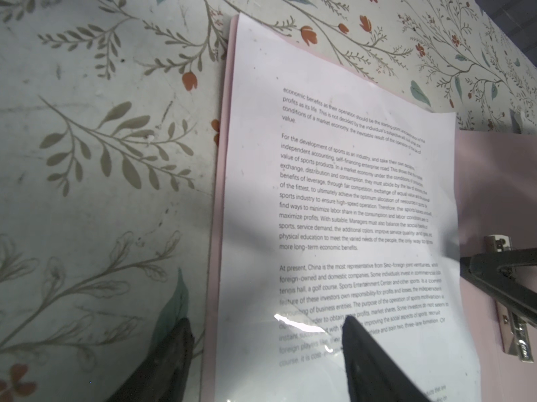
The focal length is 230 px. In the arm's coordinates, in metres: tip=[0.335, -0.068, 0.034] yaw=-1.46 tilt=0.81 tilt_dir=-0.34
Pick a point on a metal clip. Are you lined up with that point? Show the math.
Metal clip: pixel (513, 327)
Where the gripper would land, going straight down: (246, 320)
Error right in the image ≈ 0.242 m
Error up in the image ≈ -0.028 m
Image right, in the arm's axes = (cos(yaw), sin(yaw)) = (cos(-1.46), sin(-1.46)) = (0.111, -0.994)
Image up, in the arm's axes = (-sin(yaw), cos(yaw)) = (0.994, 0.111)
Move = error right · image right + error up · image up = 0.242 · (0.111, -0.994) + (-0.028) · (0.994, 0.111) = (-0.001, -0.244) m
New position = tip + move = (0.335, -0.068) + (-0.001, -0.244) = (0.334, -0.312) m
Distance to move = √((-0.001)² + (-0.244)²) = 0.244 m
Lined up (within 0.02 m)? 0.244 ≥ 0.02, so no
